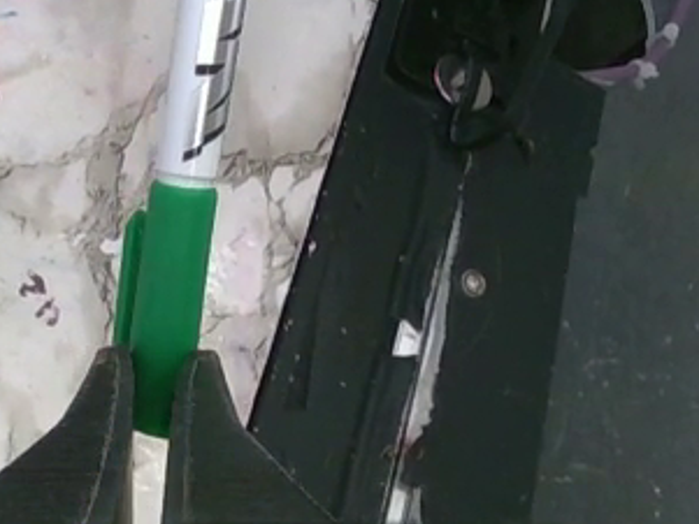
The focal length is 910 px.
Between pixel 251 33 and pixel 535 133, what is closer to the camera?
pixel 251 33

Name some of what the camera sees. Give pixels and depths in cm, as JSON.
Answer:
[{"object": "green cap", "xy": [163, 256], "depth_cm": 13.8}]

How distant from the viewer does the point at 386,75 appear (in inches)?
16.71

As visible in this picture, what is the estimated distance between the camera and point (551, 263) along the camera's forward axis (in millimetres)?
433

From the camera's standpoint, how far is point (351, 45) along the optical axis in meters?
0.422

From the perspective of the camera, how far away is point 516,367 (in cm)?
40.6

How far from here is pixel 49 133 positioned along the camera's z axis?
1.112 feet

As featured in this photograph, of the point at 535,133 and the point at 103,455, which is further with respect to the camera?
the point at 535,133

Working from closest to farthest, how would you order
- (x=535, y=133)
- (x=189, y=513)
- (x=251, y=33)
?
(x=189, y=513), (x=251, y=33), (x=535, y=133)

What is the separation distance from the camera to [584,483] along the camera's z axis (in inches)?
15.89

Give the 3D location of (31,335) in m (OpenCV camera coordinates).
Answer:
(-0.113, 0.026, 0.312)

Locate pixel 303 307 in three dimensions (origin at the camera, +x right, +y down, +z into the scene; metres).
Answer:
(-0.019, 0.018, 0.368)

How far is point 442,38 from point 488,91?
0.033m

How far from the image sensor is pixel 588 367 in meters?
0.425

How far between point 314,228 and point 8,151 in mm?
128

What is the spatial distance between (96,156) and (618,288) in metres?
0.250

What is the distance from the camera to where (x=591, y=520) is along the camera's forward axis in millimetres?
399

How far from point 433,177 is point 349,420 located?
4.75 inches
